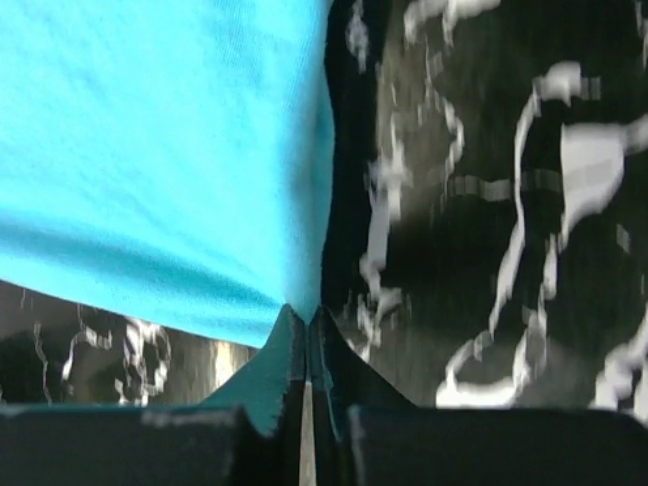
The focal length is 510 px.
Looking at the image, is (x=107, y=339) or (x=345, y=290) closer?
(x=345, y=290)

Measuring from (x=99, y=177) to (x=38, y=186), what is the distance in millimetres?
27

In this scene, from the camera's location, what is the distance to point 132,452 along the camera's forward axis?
32 mm

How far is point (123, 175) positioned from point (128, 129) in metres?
0.01

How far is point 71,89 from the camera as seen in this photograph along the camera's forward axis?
0.15 metres

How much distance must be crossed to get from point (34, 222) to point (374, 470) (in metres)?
0.18

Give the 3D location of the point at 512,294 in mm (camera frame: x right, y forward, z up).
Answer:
(49, 133, -13)

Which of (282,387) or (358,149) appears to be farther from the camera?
(358,149)

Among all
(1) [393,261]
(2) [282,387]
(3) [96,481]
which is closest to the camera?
(3) [96,481]

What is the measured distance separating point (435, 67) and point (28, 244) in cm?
14.7

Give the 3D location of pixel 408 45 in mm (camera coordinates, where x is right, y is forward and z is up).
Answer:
(20, 121, 47)

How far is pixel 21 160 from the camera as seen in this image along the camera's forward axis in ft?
0.55

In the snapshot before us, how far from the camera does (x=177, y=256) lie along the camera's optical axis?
15.9cm

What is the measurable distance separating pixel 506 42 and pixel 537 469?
0.338ft

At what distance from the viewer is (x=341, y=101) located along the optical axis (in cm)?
13.3

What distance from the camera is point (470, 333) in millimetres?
142

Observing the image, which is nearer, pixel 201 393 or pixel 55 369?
pixel 201 393

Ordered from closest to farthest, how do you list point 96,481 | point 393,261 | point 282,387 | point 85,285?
point 96,481, point 282,387, point 393,261, point 85,285

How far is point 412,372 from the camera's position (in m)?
0.15

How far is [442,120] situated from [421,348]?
66 millimetres

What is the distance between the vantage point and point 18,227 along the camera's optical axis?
6.95 inches

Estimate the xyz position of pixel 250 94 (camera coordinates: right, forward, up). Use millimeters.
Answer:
(-19, 134, 39)

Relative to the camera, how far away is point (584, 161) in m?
0.12
